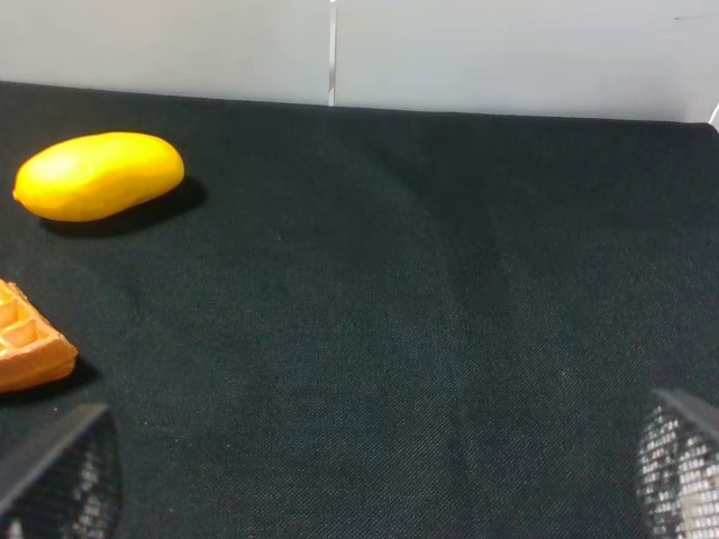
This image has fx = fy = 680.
How far back from the lens is point (417, 476)?
[A] 1.4 in
[B] 6.7 in
[C] 3.1 in
[D] 14.5 in
D
Which is closer to where the photo was taken from, point (685, 416) or point (144, 135)?
[A] point (144, 135)
[B] point (685, 416)
B
How far back from the lens is point (624, 476)?
[A] 14.7 in
[B] 50.9 in
[C] 27.4 in
[D] 94.5 in
A
Say the depth of point (283, 378).
[A] 31.8 in
[B] 16.1 in
B
How far into the scene is point (69, 316), counting from the camera?
[A] 7.8 in
[B] 37.6 in
[C] 17.1 in
[D] 3.5 in
C
Give the depth of point (420, 85) relative to the camera.
[A] 24.6 in
[B] 11.2 in
[C] 5.1 in
A
If I drew a straight line from point (685, 416) to point (624, 476), how long would it be?
[A] 7.6 in
[B] 11.3 in
[C] 16.6 in
B
